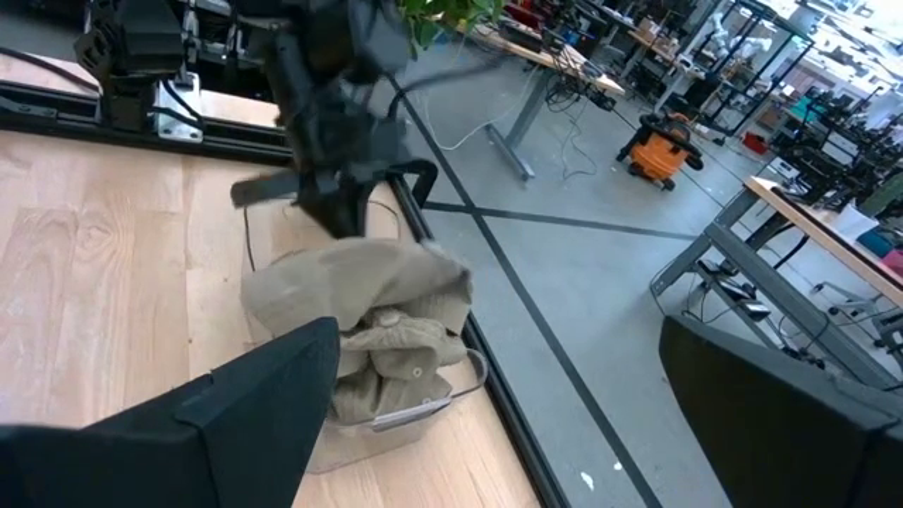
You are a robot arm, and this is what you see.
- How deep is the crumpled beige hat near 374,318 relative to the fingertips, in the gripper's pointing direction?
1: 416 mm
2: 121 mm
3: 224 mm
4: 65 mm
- 3: 224 mm
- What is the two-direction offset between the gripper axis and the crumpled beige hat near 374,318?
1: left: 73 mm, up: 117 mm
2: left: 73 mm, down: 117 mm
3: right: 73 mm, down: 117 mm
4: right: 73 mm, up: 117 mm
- 2: left: 73 mm, down: 117 mm
